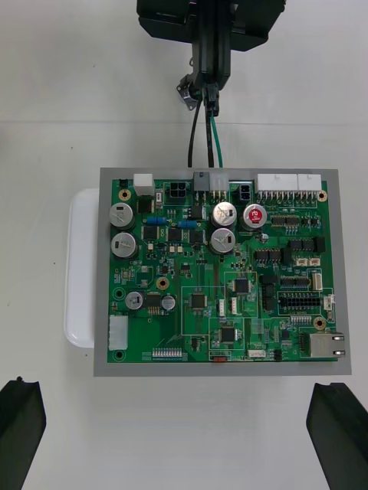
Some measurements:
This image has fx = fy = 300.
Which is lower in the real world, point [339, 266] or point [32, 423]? point [339, 266]
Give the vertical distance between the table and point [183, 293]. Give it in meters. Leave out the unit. 0.148
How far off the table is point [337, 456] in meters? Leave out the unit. 0.285
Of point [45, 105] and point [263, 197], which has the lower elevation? point [45, 105]
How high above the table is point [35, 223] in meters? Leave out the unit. 0.000
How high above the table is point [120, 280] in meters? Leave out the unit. 0.148
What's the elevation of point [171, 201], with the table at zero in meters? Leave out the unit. 0.151
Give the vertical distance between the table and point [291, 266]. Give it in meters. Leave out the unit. 0.149
